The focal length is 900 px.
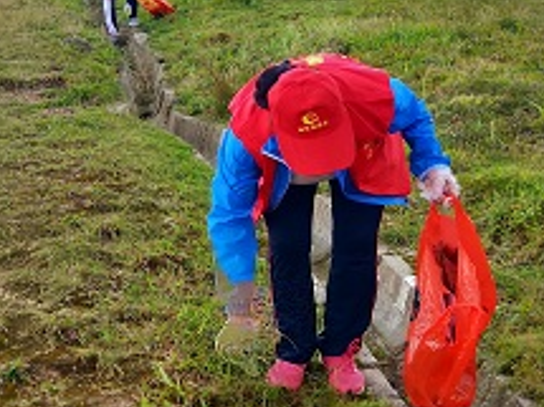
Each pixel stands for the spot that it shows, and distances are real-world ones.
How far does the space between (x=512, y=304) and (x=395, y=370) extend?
76 centimetres

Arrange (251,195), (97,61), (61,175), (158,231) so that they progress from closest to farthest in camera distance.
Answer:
(251,195)
(158,231)
(61,175)
(97,61)

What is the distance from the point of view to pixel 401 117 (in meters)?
3.96

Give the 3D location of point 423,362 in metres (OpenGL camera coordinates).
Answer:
(0.70, -0.72, -4.33)

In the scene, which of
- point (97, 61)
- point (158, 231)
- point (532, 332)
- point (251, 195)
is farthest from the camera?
point (97, 61)

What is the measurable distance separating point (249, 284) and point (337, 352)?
2.00 ft

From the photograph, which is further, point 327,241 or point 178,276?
point 327,241

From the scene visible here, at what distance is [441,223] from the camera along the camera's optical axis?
4.35 m

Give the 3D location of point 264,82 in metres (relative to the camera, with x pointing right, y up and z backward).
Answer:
(-0.03, 0.52, -3.84)

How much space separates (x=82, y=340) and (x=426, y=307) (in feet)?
5.91

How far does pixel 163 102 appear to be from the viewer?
11.2 meters

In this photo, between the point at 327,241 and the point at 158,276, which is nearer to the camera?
the point at 158,276

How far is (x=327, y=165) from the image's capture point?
3.67 meters

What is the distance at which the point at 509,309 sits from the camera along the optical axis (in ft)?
17.3

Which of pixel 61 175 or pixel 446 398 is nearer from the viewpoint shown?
pixel 446 398

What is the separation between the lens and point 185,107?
10.5 meters

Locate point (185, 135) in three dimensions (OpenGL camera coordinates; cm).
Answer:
(-97, 77, -1004)

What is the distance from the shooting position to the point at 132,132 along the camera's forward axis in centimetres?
921

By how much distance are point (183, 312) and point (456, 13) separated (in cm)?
786

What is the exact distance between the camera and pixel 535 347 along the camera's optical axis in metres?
4.84

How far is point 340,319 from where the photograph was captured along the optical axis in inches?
172

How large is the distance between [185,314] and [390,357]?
1326mm

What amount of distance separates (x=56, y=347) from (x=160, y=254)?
4.40ft
